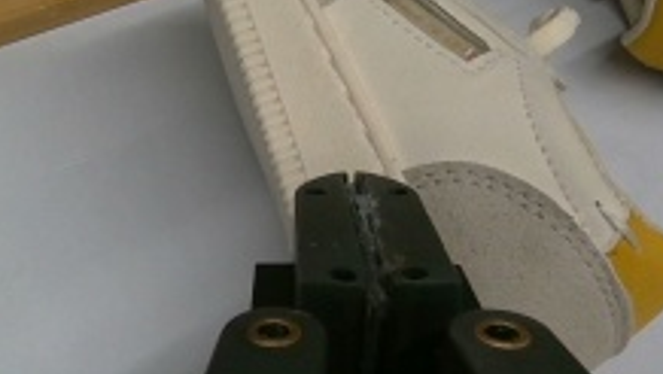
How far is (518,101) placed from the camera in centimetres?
15.1

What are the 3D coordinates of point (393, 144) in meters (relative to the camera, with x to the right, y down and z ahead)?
(0.012, -0.008, 0.134)

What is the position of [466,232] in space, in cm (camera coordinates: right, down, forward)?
(2.5, 0.9, 12.4)

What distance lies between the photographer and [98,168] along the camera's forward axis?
0.192m

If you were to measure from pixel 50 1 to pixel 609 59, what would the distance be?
20.0cm

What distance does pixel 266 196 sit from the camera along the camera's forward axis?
19.3cm

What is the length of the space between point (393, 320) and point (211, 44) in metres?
0.171

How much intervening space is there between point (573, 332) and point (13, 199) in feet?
0.489

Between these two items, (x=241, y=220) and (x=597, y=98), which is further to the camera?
(x=597, y=98)

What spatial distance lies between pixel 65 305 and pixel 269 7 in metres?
0.091

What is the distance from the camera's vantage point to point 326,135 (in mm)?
132

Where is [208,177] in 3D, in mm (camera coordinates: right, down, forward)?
(-37, -3, 195)

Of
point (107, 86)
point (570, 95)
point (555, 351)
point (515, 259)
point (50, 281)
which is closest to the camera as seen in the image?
point (555, 351)

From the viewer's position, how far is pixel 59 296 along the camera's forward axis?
167 millimetres

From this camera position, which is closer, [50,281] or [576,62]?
[50,281]

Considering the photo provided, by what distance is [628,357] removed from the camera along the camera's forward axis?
0.176m

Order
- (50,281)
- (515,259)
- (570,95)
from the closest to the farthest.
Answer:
(515,259)
(50,281)
(570,95)

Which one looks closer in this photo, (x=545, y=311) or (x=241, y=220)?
(x=545, y=311)

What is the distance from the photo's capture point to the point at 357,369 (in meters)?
0.083

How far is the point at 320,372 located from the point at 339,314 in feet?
0.048

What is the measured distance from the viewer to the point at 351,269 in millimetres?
83

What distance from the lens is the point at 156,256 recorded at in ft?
0.581

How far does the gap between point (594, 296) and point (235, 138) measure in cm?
11.9
